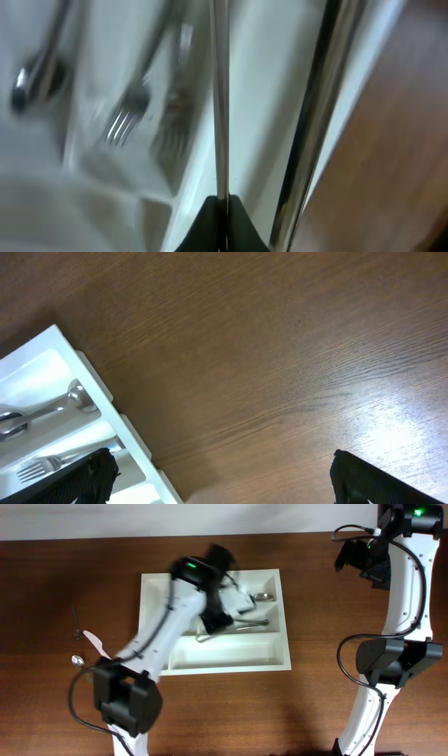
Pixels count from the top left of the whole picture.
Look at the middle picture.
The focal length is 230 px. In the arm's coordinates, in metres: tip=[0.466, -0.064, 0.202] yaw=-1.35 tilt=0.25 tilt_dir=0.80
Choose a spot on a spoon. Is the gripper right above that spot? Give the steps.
Spoon: pixel (42, 412)
Going straight down, the gripper lands at: (245, 369)
Offset right in the image: about -0.303 m
Offset up in the image: about -0.075 m
Image right, in the arm's axes = (cos(yaw), sin(yaw)) = (cos(-1.35), sin(-1.35)) = (0.219, -0.976)
Image up, in the arm's axes = (-sin(yaw), cos(yaw)) = (0.976, 0.219)
Move = offset right * image right + offset up * image up = -0.303 * (0.219, -0.976) + (-0.075) * (0.976, 0.219) = (-0.140, 0.279) m
New position = tip + move = (0.466, -0.064) + (-0.140, 0.279) = (0.326, 0.215) m
Length of the move = sqrt((-0.140)^2 + 0.279^2) = 0.312 m
Lined up (within 0.02 m)? 0.312 >= 0.02, so no
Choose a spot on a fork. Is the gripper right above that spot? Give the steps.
Fork: pixel (48, 461)
Going straight down, the gripper lands at: (245, 369)
Offset right in the image: about -0.294 m
Offset up in the image: about -0.149 m
Image right, in the arm's axes = (cos(yaw), sin(yaw)) = (cos(-1.35), sin(-1.35)) = (0.219, -0.976)
Image up, in the arm's axes = (-sin(yaw), cos(yaw)) = (0.976, 0.219)
Move = offset right * image right + offset up * image up = -0.294 * (0.219, -0.976) + (-0.149) * (0.976, 0.219) = (-0.210, 0.254) m
New position = tip + move = (0.466, -0.064) + (-0.210, 0.254) = (0.256, 0.190) m
Length of the move = sqrt((-0.210)^2 + 0.254^2) = 0.330 m
Lined up (within 0.02 m)? 0.330 >= 0.02, so no
